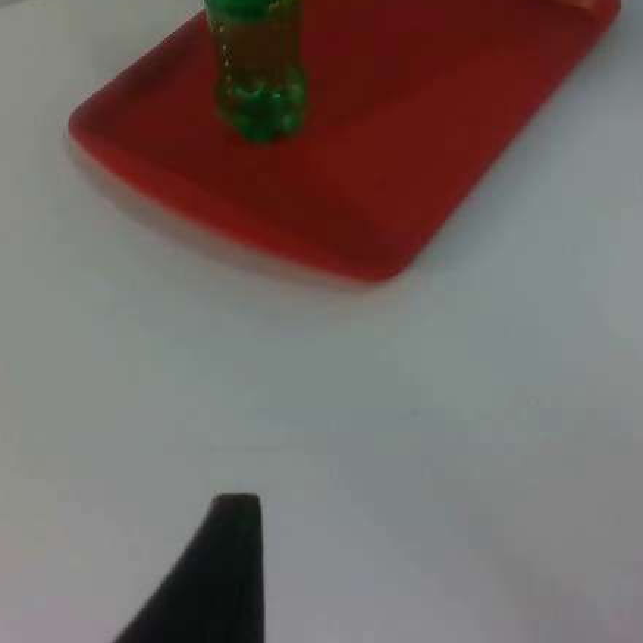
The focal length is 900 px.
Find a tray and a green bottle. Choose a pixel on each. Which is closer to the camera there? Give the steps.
Tray: at (427, 128), depth ≈ 60.1 cm
Green bottle: at (254, 40), depth ≈ 53.7 cm
Depths: 53.7 < 60.1
Closer: green bottle
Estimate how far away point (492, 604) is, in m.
0.398
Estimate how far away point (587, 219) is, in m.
0.548
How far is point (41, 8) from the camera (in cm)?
71.4
